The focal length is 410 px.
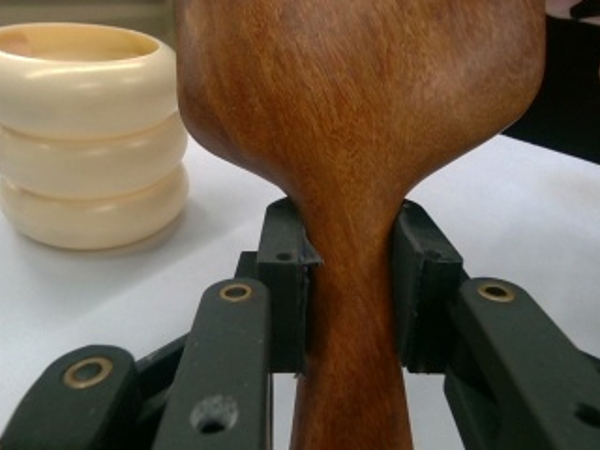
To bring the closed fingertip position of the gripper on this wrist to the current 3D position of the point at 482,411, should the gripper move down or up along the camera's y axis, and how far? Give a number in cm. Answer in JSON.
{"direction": "down", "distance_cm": 2.6}

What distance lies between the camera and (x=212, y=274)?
22.7 cm

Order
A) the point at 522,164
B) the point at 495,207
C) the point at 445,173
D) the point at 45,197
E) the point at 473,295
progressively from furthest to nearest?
the point at 522,164 → the point at 445,173 → the point at 495,207 → the point at 45,197 → the point at 473,295

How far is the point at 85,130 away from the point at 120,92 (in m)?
0.024

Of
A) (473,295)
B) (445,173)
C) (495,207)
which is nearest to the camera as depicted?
(473,295)

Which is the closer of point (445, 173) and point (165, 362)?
point (165, 362)

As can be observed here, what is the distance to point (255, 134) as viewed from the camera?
0.270 ft

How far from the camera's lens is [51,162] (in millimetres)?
193

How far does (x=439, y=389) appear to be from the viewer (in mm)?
184

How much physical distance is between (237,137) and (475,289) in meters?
0.053

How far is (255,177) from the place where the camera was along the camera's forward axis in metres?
0.322

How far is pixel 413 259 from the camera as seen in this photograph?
0.239ft

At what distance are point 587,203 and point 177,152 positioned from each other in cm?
33.8

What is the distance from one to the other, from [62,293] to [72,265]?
2.0 cm

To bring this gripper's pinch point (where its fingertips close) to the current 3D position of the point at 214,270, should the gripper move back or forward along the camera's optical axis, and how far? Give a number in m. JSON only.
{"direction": "forward", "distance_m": 0.119}

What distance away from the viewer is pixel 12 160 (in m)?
0.195

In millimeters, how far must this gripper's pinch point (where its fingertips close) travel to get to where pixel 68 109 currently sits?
142

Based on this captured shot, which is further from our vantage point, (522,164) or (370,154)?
(522,164)

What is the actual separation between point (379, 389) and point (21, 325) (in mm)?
178

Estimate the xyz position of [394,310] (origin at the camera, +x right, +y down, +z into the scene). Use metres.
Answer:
(0.019, 0.017, 0.083)

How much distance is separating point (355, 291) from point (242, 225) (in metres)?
0.193

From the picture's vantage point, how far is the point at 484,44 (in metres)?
0.078

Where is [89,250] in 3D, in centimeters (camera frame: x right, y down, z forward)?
(-11.9, 1.4, 22.9)

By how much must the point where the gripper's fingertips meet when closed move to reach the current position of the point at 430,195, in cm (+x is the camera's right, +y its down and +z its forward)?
(9.6, -2.6, 21.8)

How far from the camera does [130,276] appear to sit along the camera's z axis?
0.218 meters

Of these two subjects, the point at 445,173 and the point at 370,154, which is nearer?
the point at 370,154

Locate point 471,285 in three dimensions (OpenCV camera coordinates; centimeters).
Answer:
(2.9, 1.0, 6.8)
